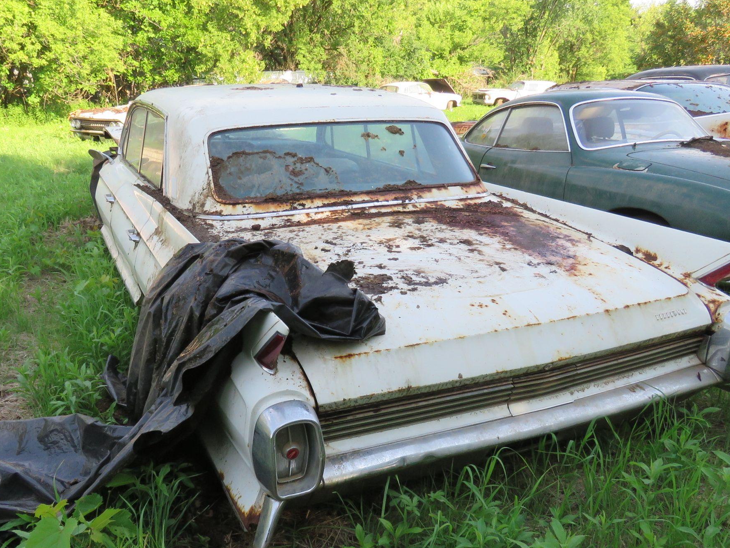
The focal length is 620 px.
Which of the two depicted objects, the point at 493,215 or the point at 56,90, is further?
the point at 56,90

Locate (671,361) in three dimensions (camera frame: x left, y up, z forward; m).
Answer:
(-1.30, -0.37, 2.70)

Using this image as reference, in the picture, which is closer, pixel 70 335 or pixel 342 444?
pixel 342 444

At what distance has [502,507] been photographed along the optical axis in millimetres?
2421

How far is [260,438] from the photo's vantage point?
1811 millimetres

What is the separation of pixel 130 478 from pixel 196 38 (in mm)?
18564

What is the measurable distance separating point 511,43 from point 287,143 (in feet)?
112

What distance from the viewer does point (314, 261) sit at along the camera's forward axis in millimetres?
2644

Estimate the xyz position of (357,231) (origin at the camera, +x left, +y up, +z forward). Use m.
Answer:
(0.04, 0.20, 3.04)

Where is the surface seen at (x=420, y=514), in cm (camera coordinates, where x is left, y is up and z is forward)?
(-20, -89, 227)

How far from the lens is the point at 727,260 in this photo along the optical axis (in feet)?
10.1

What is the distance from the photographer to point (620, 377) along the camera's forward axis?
8.43 feet

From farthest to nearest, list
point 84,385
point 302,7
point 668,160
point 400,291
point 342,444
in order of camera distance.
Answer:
point 302,7 > point 668,160 > point 84,385 > point 400,291 > point 342,444

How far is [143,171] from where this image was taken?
414 cm

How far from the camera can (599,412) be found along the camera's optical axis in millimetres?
2416

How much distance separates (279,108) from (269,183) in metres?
0.51

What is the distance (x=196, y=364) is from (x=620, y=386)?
168cm

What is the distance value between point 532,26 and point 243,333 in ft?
116

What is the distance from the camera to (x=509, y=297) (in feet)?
7.98

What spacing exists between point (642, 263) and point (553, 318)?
0.84m

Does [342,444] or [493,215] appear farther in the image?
[493,215]

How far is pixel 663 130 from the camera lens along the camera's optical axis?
541 cm

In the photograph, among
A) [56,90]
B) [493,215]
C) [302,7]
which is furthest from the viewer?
[302,7]
